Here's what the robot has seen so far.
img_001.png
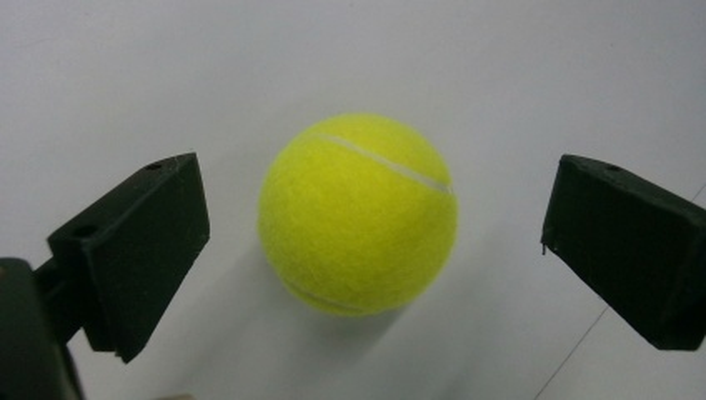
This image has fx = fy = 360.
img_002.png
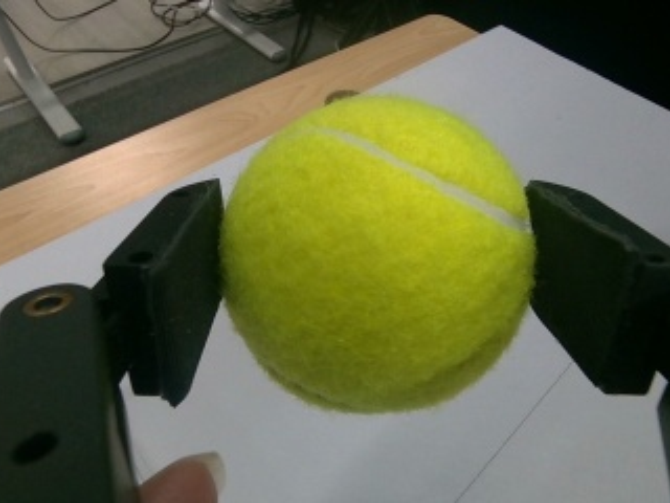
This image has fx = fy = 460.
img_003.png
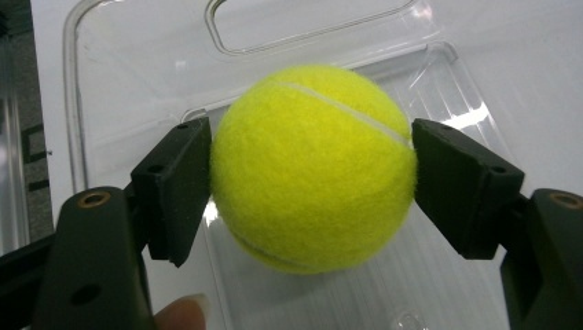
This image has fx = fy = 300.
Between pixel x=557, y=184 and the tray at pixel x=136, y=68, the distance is 222 mm.
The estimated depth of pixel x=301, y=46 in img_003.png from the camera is 157 mm.
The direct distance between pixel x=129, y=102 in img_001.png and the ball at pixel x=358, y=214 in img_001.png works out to 125 mm.
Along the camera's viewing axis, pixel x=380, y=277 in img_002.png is 65 mm out.
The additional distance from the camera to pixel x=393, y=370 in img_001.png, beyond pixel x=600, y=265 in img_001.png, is 66 mm.
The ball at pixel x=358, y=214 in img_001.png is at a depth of 92 mm.
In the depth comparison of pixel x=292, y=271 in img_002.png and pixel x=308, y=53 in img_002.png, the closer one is pixel x=292, y=271 in img_002.png.
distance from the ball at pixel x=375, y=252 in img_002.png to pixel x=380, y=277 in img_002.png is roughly 4 mm
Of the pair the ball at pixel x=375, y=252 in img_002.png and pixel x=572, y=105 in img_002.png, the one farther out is pixel x=572, y=105 in img_002.png.
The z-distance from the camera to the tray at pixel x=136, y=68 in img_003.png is 167 mm.
